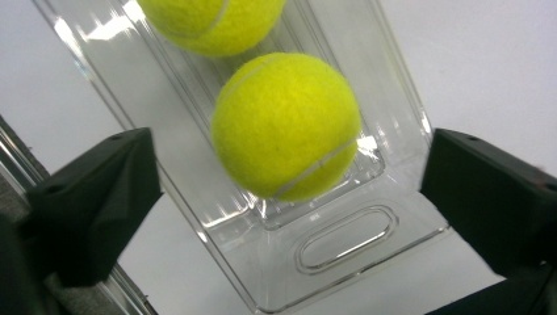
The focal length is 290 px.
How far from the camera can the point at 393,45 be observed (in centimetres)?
16.8

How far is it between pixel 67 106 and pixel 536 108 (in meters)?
0.291

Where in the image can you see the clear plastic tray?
(342, 247)

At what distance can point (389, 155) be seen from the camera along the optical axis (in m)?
0.185

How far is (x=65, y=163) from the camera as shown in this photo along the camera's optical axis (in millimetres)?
177

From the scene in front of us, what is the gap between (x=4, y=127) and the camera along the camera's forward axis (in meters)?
0.171

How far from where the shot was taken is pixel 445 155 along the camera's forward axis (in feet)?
0.280

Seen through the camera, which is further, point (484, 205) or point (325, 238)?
point (325, 238)

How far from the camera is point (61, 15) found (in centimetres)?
15.7

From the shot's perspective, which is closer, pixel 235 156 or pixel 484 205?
pixel 484 205

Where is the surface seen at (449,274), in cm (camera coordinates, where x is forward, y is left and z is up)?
(21.0, -12.7, -8.7)

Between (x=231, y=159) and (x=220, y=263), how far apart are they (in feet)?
0.366

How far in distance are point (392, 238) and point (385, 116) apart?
8.7 cm

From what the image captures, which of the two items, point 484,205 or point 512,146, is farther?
point 512,146

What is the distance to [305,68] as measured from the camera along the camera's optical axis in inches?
4.48

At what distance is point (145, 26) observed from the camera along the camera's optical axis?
16.0cm

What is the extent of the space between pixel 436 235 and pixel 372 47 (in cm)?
13.8

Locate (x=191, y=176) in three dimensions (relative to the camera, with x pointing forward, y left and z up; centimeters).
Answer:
(18.3, 5.6, -1.2)
